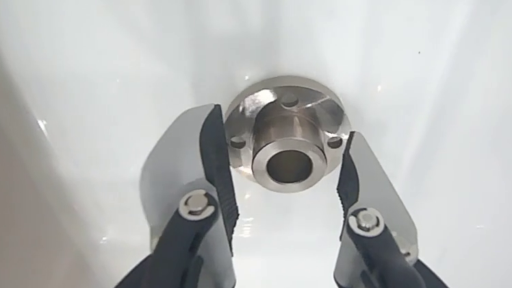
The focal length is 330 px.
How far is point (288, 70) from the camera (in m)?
0.13
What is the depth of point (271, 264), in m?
0.21
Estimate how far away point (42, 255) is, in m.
0.14
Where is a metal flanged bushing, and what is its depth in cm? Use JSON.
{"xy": [285, 125], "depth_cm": 12.6}
